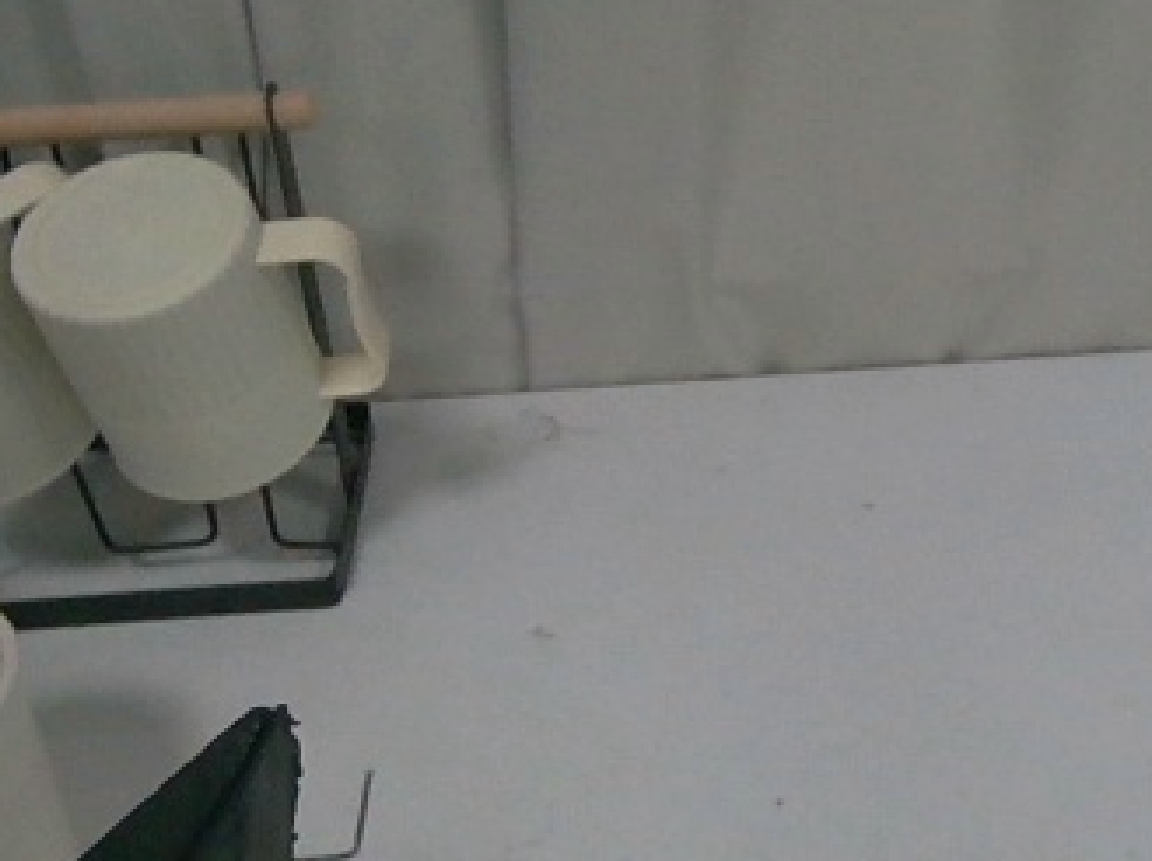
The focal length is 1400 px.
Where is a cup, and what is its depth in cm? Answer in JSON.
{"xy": [152, 278], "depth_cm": 42.5}
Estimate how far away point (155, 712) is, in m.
0.48
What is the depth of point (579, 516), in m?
0.57
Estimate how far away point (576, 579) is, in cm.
54.1
